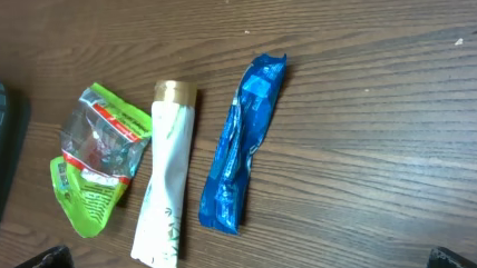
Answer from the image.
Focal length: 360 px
Prompt: To push the white tube out of the shot without it ever being centred, should the camera turn left or right?
Response: Right.

Prompt: If the two vertical halves of the frame changed places, would the green packet at (106, 134) be found to the right of the centre line?
Response: Yes.

Prompt: Which way should the camera pan to bring the white tube to the middle of the frame: right or left?
Response: Left.

